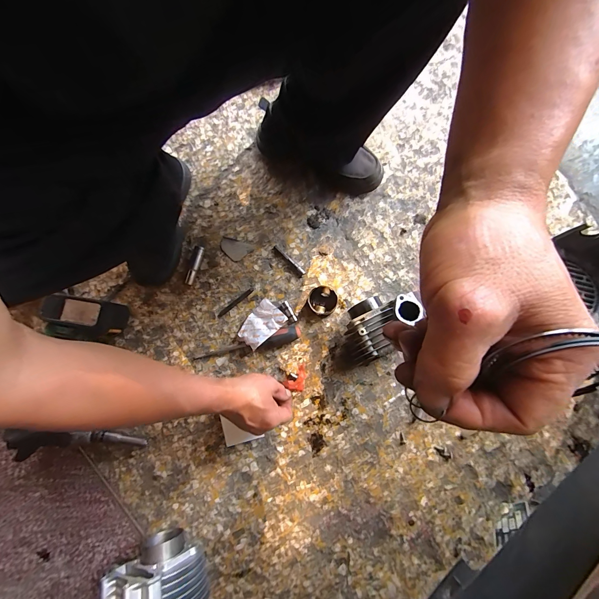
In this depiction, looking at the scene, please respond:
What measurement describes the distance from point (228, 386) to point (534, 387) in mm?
328

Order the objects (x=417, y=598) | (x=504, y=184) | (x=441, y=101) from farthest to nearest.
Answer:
(x=441, y=101), (x=417, y=598), (x=504, y=184)

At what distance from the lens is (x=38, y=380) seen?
22.9cm

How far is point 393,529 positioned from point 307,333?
0.348 meters

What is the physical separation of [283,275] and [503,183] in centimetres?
43.8

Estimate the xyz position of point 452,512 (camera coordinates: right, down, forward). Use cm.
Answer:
(25.1, 34.9, 46.7)

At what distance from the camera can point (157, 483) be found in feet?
1.591

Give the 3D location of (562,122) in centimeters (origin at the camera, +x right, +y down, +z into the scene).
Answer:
(11.6, -7.8, 12.6)

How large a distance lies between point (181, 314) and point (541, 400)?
0.528 metres

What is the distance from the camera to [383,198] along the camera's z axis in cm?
57.0

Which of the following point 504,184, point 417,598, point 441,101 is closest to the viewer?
point 504,184

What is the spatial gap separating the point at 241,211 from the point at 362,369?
0.384 metres

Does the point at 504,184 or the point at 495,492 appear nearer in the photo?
the point at 504,184

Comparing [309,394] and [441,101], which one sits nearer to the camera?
[309,394]

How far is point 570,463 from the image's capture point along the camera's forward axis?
1.557 feet

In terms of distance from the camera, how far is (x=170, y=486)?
48.5 cm

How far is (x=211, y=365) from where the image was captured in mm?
520

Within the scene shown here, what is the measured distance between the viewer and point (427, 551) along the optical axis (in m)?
0.459

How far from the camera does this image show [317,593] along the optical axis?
0.450m

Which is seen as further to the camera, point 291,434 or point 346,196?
point 346,196

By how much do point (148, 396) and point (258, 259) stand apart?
32.3 cm

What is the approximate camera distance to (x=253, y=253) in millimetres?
557

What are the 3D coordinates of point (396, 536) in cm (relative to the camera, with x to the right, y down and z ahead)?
(15.7, 38.6, 46.4)
